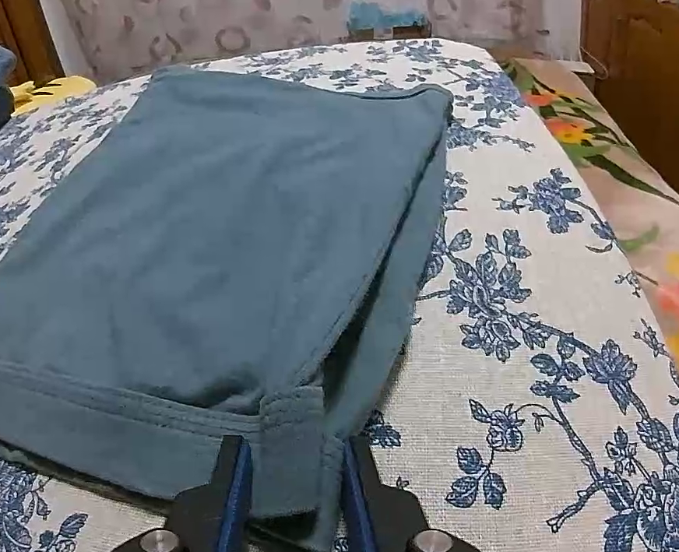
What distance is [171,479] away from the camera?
0.113 metres

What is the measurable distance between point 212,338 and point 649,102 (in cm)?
198.5

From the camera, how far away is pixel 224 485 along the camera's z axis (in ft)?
0.297

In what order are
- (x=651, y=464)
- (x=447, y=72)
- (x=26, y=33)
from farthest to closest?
(x=26, y=33) → (x=447, y=72) → (x=651, y=464)

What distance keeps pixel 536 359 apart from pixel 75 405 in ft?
0.442

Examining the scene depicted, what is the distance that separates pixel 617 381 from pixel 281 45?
7.636ft

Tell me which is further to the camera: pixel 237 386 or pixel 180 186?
pixel 180 186

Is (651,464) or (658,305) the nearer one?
(651,464)

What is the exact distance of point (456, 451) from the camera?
0.114 metres

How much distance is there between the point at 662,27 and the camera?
1351 millimetres

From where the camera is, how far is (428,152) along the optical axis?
0.708 ft

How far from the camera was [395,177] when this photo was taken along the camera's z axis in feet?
0.648

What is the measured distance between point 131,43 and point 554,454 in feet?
8.397

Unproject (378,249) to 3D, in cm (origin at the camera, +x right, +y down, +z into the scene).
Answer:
(1.2, -0.9, 16.2)

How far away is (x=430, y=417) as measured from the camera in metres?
0.122

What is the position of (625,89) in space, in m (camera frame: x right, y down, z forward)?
(1.176, -0.789, 1.708)

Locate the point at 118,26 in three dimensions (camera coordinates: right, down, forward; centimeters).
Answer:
(-101.9, -125.5, 205.3)

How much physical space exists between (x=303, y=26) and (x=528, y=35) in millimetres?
1029

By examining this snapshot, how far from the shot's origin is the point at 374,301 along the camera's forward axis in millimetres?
150

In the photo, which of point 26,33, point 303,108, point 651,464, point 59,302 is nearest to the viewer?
point 651,464

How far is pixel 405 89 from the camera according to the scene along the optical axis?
0.979 feet

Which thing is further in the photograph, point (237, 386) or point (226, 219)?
point (226, 219)

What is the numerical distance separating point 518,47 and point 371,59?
2.092m
